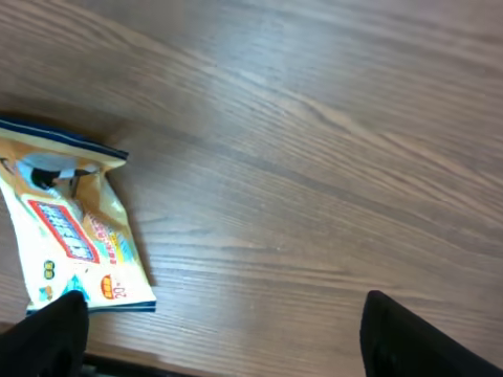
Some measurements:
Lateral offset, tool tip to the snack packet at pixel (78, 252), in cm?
left: 14.0
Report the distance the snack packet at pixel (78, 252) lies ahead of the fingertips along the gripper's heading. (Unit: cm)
20.6
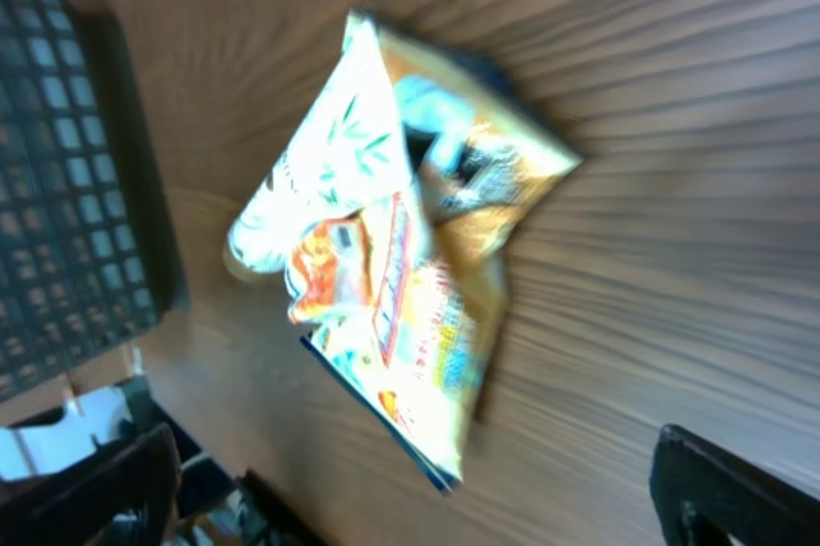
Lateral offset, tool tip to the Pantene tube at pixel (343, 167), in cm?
left: 3.2
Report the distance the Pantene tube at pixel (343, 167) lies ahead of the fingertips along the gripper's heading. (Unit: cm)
15.5
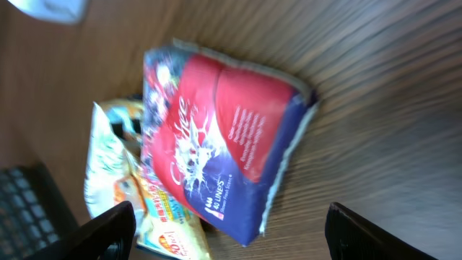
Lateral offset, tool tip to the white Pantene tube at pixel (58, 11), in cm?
left: 20.3
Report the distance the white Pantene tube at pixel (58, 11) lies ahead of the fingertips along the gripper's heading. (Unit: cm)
23.5
